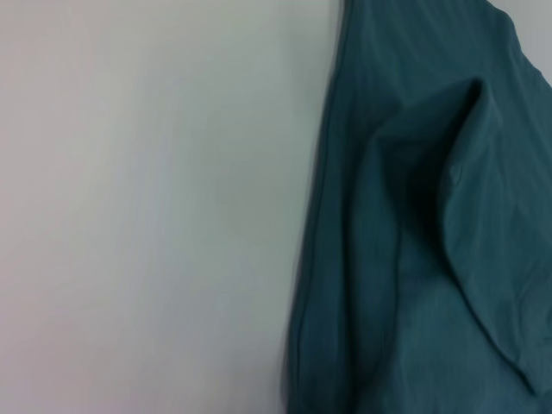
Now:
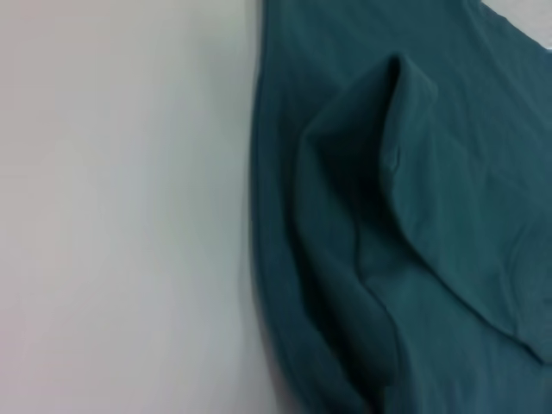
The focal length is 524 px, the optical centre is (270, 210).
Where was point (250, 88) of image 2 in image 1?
[326, 83]
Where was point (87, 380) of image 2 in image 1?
[166, 315]
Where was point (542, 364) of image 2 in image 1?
[533, 394]
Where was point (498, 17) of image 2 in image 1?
[534, 69]
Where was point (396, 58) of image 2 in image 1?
[479, 81]
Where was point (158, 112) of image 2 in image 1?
[249, 86]
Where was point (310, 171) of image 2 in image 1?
[372, 170]
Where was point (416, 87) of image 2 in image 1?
[491, 111]
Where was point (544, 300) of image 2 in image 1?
[542, 337]
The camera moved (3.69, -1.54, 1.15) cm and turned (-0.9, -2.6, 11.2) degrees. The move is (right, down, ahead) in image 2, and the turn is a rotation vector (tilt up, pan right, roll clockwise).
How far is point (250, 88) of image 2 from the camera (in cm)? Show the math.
Same point in image 1: (326, 83)
Lens distortion: small
Corrected for the turn = (326, 83) rotated by (0.9, 2.6, -11.2) degrees = (323, 63)
Parallax in x = 323 - 250 = 73 px
Pixels from centre = 323 - 270 = 53 px
Depth = (focal length * move right - pixels from centre * move ahead) / parallax = (524 * 3.69 - 53 * 1.15) / 73 = (1933.56 - 60.95) / 73 = 1872.61 / 73 = 25.7 cm
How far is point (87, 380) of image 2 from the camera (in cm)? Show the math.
Same point in image 1: (166, 315)
Lens distortion: small
Corrected for the turn = (166, 315) rotated by (0.9, 2.6, -11.2) degrees = (212, 321)
Parallax in x = 212 - 87 = 125 px
Pixels from centre = 212 - 270 = -58 px
Depth = (focal length * move right - pixels from centre * move ahead) / parallax = (524 * 3.69 - (-58) * 1.15) / 125 = (1933.56 - (-66.7)) / 125 = 2000.26 / 125 = 16.0 cm
